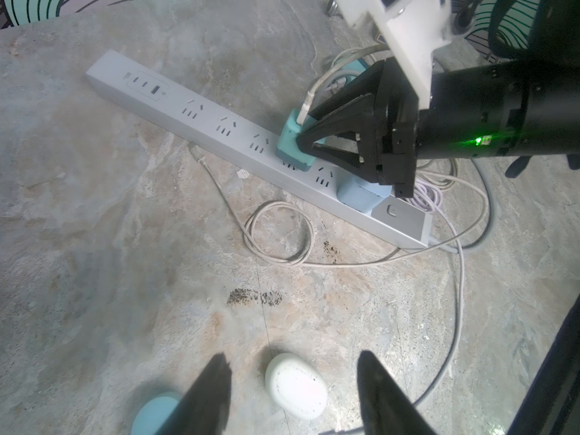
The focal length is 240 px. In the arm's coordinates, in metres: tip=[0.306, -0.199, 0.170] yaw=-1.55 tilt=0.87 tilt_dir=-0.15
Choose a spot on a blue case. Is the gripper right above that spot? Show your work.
Blue case: pixel (154, 414)
Spot straight below the gripper: (261, 339)
Offset right in the picture ~ -0.086 m
Offset up in the picture ~ -0.050 m
Picture right, in the arm's axes = (cos(yaw), sin(yaw)) = (cos(-1.55), sin(-1.55)) = (0.021, -1.000)
Picture up, in the arm's axes = (-sin(yaw), cos(yaw)) = (1.000, 0.021)
Move = offset right * picture right + offset up * picture up = -0.086 * (0.021, -1.000) + (-0.050) * (1.000, 0.021) = (-0.052, 0.085) m
Goal = tip + move = (0.306, -0.199) + (-0.052, 0.085) = (0.254, -0.114) m
Length of the move = sqrt((-0.052)**2 + 0.085**2) = 0.100 m
Lined up (within 0.02 m)? 0.100 >= 0.02, so no
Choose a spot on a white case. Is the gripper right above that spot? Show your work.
White case: pixel (297, 388)
Spot straight below the gripper: (261, 339)
Offset right in the picture ~ 0.031 m
Offset up in the picture ~ -0.037 m
Picture right, in the arm's axes = (cos(yaw), sin(yaw)) = (cos(-1.55), sin(-1.55)) = (0.021, -1.000)
Picture up, in the arm's axes = (-sin(yaw), cos(yaw)) = (1.000, 0.021)
Move = offset right * picture right + offset up * picture up = 0.031 * (0.021, -1.000) + (-0.037) * (1.000, 0.021) = (-0.036, -0.032) m
Goal = tip + move = (0.306, -0.199) + (-0.036, -0.032) = (0.270, -0.231) m
Length of the move = sqrt((-0.036)**2 + (-0.032)**2) = 0.048 m
Lined up (within 0.02 m)? 0.048 >= 0.02, so no
